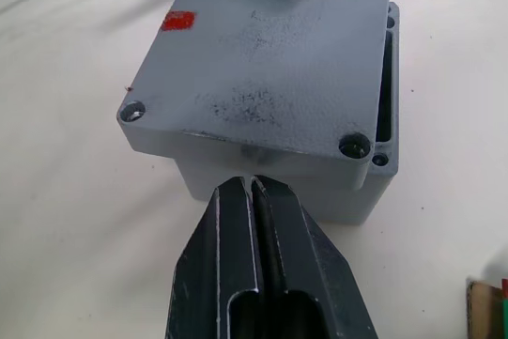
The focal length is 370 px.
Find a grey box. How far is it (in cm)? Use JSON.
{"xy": [267, 77], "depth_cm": 10.6}
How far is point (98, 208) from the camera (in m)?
0.16
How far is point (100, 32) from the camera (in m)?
0.22
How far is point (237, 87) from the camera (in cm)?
10.6
